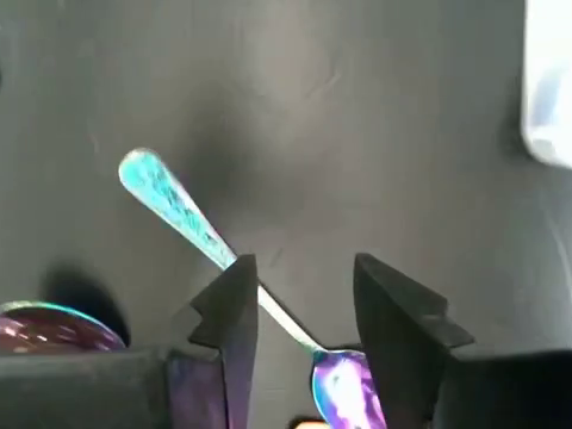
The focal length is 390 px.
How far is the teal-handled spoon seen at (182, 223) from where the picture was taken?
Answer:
I'd estimate 18.5 centimetres.
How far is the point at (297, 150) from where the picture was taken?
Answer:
I'd estimate 18.9 centimetres.
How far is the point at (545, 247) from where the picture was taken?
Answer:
I'd estimate 22.5 centimetres.
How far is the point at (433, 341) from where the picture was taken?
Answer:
I'd estimate 6.5 centimetres.
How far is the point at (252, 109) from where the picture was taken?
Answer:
I'd estimate 18.2 centimetres.
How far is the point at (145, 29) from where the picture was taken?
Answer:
I'd estimate 16.7 centimetres.
